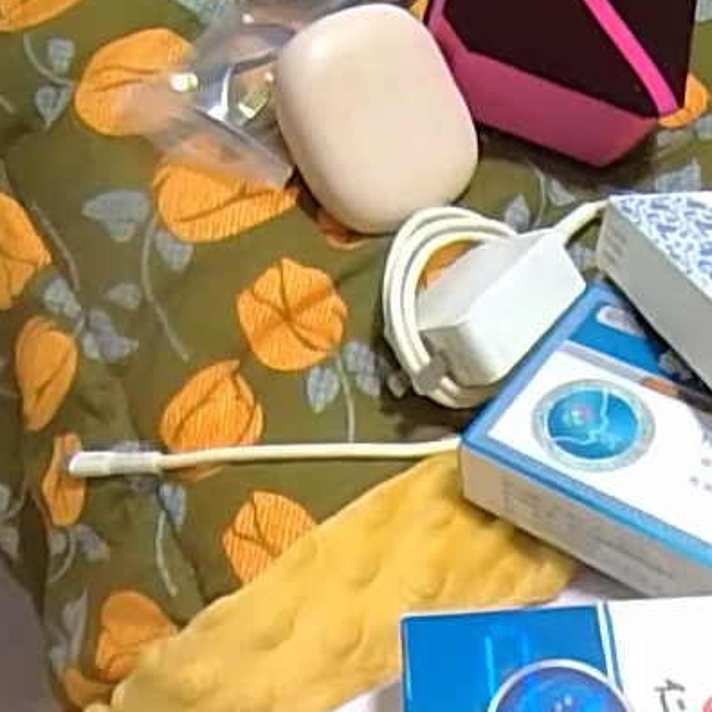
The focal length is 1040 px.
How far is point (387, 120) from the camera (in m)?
0.35
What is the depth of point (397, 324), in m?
0.32
